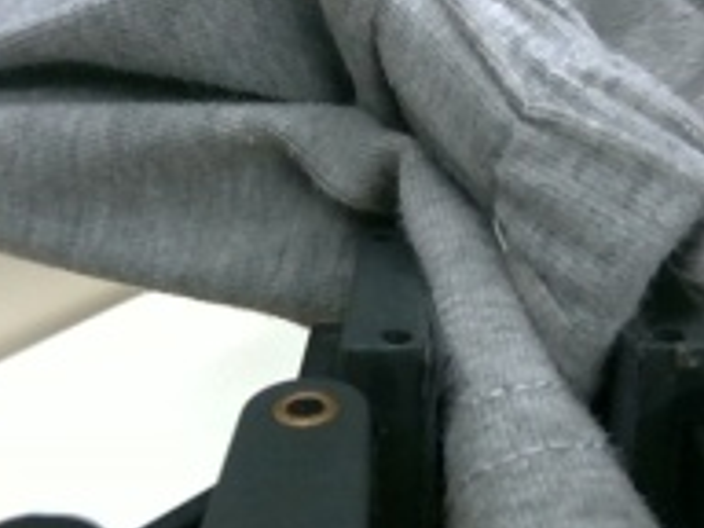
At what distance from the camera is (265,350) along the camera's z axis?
1.230 ft

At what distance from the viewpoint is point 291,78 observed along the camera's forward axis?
0.113 m

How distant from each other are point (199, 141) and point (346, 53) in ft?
0.083

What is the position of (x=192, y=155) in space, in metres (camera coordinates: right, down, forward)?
(-0.022, -0.015, 0.114)

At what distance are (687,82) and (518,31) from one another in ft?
0.122

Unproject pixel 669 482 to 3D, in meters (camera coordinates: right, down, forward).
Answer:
(0.032, 0.022, 0.079)

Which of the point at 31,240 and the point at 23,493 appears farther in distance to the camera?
the point at 23,493

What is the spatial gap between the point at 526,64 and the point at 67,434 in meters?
0.300

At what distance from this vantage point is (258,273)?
114mm

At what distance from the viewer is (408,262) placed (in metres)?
0.095

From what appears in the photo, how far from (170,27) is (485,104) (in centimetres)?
4.6

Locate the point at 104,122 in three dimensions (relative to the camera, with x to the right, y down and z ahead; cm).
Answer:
(-3.4, -2.0, 11.4)

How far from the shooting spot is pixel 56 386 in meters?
0.354

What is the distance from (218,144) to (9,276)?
0.884ft

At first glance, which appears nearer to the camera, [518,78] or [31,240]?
[518,78]

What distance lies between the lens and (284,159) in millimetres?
114

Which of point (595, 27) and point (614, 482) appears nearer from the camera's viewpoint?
point (614, 482)

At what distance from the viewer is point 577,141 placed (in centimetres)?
8.3

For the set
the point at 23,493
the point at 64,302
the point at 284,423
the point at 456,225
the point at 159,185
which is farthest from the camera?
the point at 64,302

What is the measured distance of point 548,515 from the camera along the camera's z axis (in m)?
0.072

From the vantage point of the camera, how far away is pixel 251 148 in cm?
11.2

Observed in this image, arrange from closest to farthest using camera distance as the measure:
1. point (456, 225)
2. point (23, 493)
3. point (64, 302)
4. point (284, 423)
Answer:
point (284, 423) → point (456, 225) → point (23, 493) → point (64, 302)

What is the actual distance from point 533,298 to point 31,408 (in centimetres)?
30.5
